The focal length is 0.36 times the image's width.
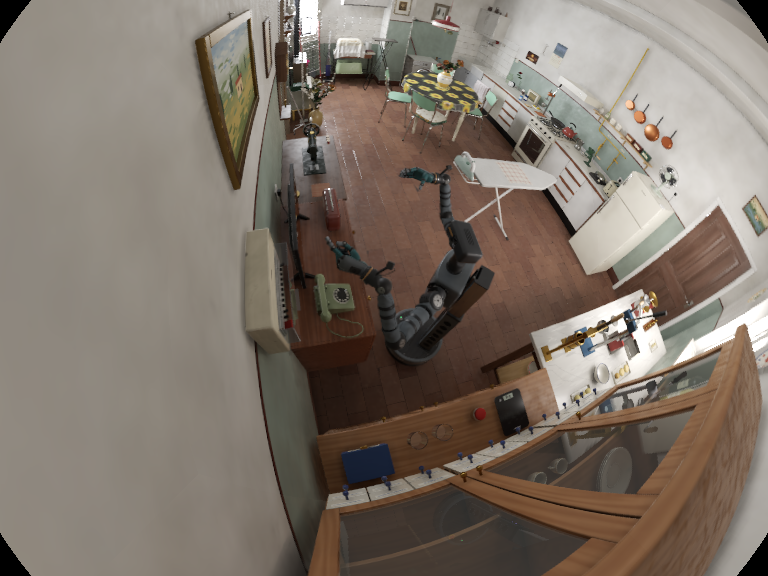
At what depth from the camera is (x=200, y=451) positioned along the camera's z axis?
263 millimetres

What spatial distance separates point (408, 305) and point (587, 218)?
2.684 metres

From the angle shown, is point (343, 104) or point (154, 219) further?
point (343, 104)

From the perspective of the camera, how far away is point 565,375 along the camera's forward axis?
55.58 inches

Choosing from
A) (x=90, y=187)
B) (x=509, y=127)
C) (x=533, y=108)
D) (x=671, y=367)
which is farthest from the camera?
(x=509, y=127)

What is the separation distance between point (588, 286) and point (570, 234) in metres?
0.849

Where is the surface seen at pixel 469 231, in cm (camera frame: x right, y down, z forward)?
(35.0, -23.2, 107.2)

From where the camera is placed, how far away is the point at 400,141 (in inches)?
142.77

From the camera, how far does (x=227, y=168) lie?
1.856ft

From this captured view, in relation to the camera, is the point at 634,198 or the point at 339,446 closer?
the point at 339,446

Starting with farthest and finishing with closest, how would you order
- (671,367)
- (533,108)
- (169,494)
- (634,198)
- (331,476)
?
1. (533,108)
2. (634,198)
3. (331,476)
4. (671,367)
5. (169,494)

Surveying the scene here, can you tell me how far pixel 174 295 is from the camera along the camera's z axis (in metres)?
0.299

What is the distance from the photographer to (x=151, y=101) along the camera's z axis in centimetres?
20.5

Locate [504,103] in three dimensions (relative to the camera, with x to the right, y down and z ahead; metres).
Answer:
(2.167, -3.317, 3.829)

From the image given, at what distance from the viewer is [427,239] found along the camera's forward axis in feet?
9.211

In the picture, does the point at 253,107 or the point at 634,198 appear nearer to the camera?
the point at 253,107

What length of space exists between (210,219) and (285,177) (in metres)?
1.689

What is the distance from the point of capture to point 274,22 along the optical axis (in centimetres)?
125.9

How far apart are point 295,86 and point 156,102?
404.8 centimetres

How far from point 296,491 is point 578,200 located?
4055mm

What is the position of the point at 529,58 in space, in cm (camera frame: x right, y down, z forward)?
(263.4, -415.5, 323.2)

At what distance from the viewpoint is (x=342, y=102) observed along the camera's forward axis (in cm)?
406.8

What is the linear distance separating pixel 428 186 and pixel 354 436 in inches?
115.78
